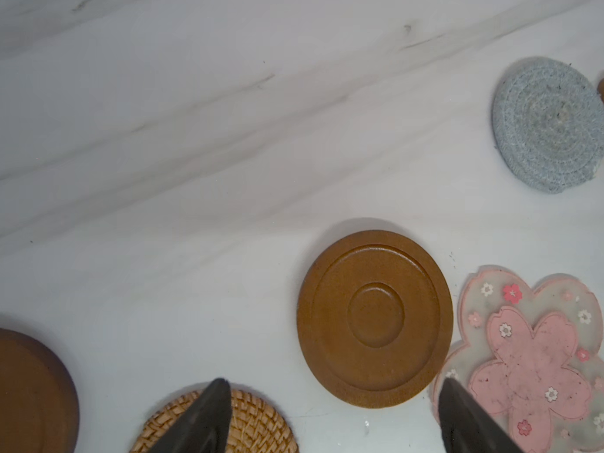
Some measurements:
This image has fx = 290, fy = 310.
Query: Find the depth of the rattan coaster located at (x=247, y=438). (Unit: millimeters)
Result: 187
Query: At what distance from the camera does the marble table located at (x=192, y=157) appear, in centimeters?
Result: 21.3
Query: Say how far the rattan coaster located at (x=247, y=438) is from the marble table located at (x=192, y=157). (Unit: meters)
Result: 0.175
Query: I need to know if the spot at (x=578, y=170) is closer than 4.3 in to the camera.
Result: No.
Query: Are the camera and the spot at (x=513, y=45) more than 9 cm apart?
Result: Yes.
